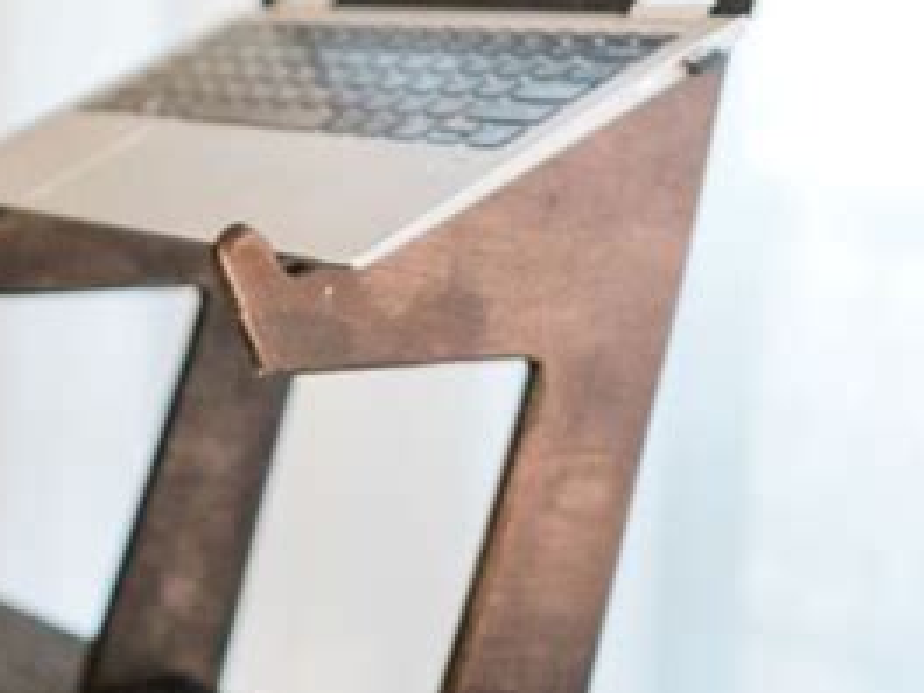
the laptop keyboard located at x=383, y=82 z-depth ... 47.3 in.
